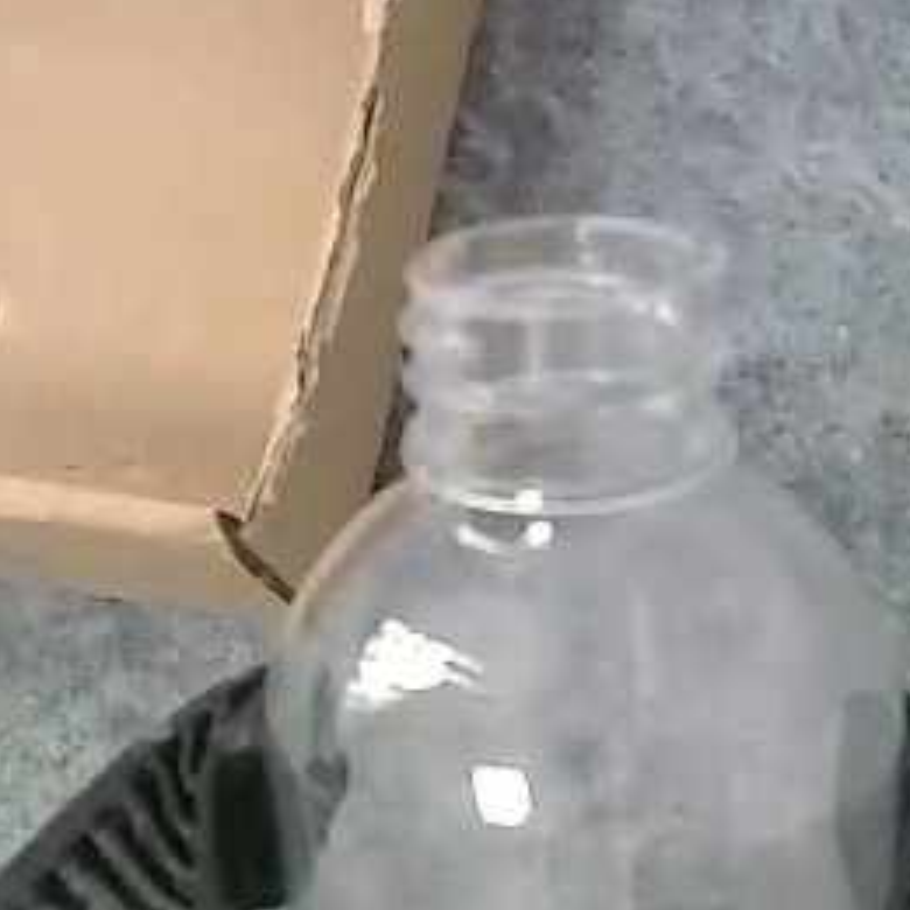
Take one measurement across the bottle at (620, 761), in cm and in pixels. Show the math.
Real span ≈ 4.6 cm
Opposite edges: (278, 761), (894, 761)
Span in the image = 894 - 278 = 616 px
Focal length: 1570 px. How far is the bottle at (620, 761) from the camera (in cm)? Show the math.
Depth = focal length × real span / span in the image = 1570 × 4.6 / 616 = 11.7 cm
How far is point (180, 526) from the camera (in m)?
0.168
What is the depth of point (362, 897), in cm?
11.4
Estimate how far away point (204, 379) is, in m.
0.237
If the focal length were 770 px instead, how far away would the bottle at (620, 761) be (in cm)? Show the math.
Depth = focal length × real span / span in the image = 770 × 4.6 / 616 = 5.7 cm
